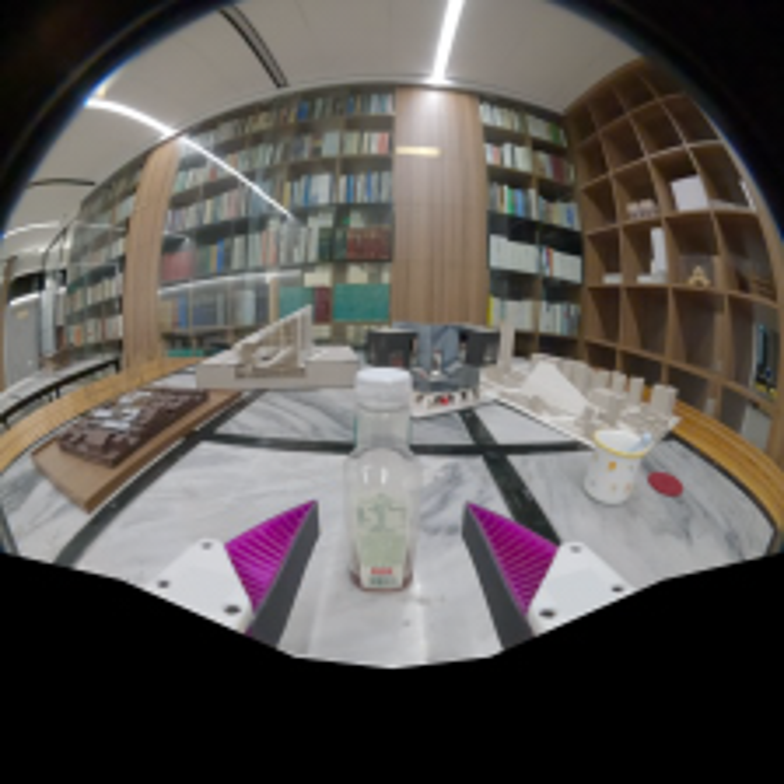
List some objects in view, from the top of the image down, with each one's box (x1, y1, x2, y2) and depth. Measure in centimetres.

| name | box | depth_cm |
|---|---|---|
| wooden bookshelf | [158, 84, 396, 357] | 207.0 |
| wooden bookshelf | [480, 94, 616, 357] | 214.7 |
| book | [332, 284, 388, 322] | 229.7 |
| book | [312, 287, 332, 322] | 228.9 |
| book | [280, 287, 312, 318] | 228.3 |
| white architectural model | [196, 304, 360, 388] | 90.4 |
| white architectural model | [483, 340, 679, 444] | 75.0 |
| clear glass bottle | [343, 368, 420, 592] | 21.7 |
| white cup | [584, 430, 651, 504] | 34.2 |

